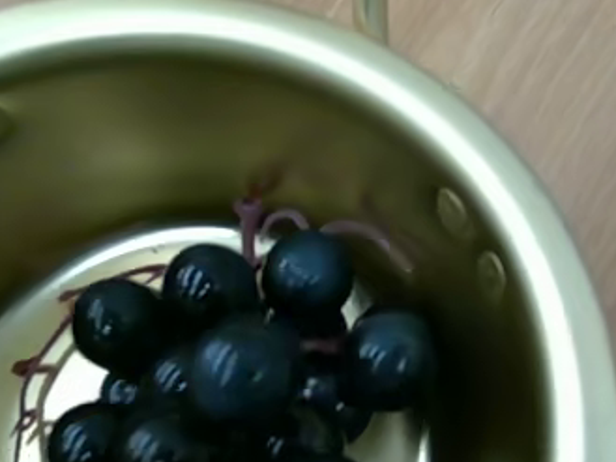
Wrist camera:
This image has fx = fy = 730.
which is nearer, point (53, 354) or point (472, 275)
Point (472, 275) is in front.
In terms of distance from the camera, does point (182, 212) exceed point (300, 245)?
yes
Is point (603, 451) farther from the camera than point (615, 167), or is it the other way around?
Point (615, 167) is the farther one.
